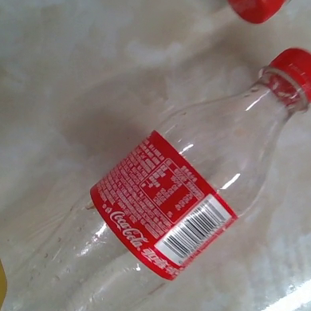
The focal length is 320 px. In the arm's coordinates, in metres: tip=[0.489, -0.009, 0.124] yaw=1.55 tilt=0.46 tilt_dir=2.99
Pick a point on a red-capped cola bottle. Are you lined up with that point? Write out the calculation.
Red-capped cola bottle: pixel (172, 214)
Where the gripper would land: (155, 239)
Error right in the image ≈ 0.007 m
Error up in the image ≈ 0.011 m
Image right, in the arm's axes = (cos(yaw), sin(yaw)) = (cos(1.55), sin(1.55)) = (0.021, 1.000)
Image up, in the arm's axes = (-sin(yaw), cos(yaw)) = (-1.000, 0.021)
Move = error right · image right + error up · image up = 0.007 · (0.021, 1.000) + 0.011 · (-1.000, 0.021) = (-0.011, 0.007) m
New position = tip + move = (0.489, -0.009) + (-0.011, 0.007) = (0.478, -0.002) m
Length of the move = √((-0.011)² + 0.007²) = 0.013 m
Lined up (within 0.02 m)? 0.013 < 0.02, so yes
